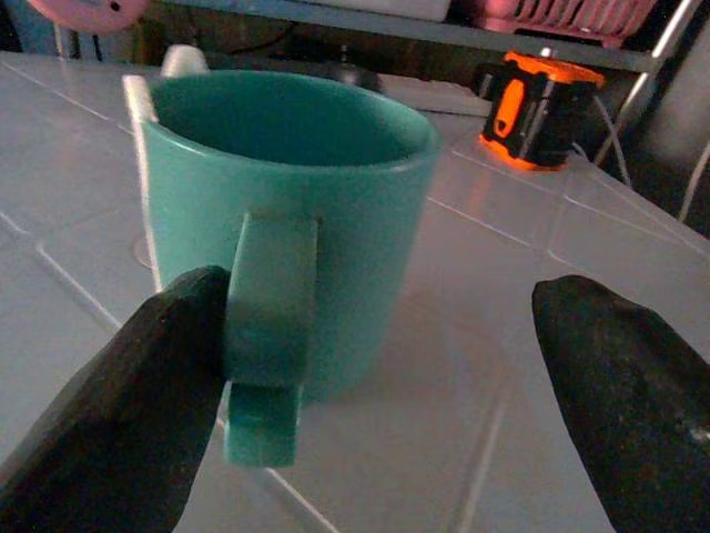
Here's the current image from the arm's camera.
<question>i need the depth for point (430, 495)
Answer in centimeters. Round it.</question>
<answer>13 cm.</answer>
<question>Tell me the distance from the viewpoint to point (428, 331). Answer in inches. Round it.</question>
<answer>8 in.</answer>
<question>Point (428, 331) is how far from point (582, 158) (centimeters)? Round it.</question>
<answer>36 cm.</answer>
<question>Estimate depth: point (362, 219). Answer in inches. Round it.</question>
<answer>4 in.</answer>
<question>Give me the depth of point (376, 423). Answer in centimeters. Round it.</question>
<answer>15 cm.</answer>
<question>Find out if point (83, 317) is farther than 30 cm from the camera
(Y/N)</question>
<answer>N.</answer>
